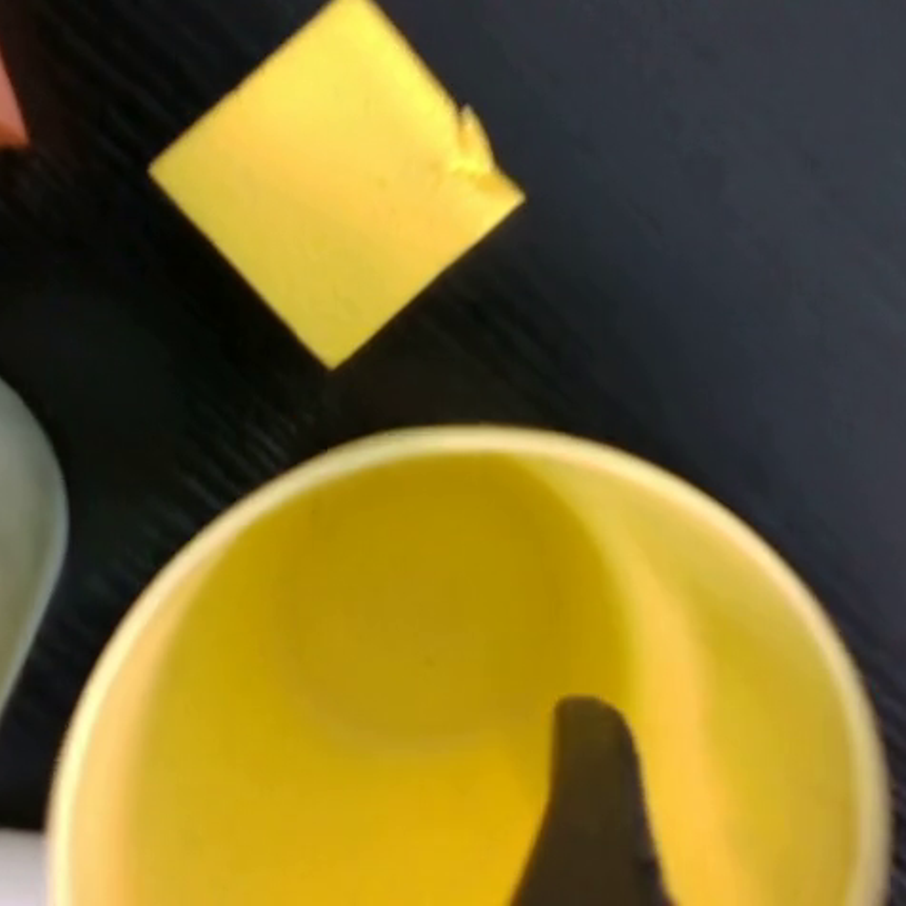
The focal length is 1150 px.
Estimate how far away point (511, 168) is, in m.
0.190
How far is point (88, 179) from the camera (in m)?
0.186
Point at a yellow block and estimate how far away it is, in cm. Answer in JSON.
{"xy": [339, 177], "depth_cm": 18.4}
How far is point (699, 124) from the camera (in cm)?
19.2
